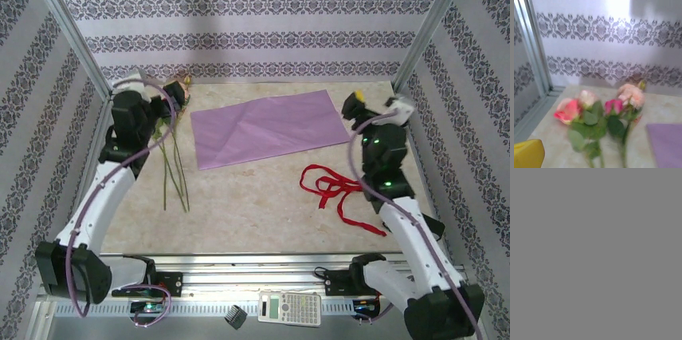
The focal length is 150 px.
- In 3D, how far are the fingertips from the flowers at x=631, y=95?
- around 13.0in
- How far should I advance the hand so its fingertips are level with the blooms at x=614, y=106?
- around 11.4in
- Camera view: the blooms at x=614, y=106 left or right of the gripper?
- left
